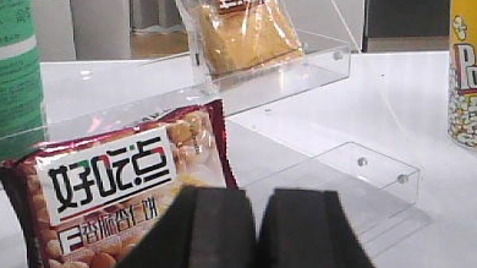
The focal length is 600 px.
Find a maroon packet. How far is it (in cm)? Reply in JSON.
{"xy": [86, 196], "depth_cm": 33.4}
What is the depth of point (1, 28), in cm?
33.3
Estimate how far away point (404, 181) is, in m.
0.52
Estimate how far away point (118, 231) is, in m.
0.34
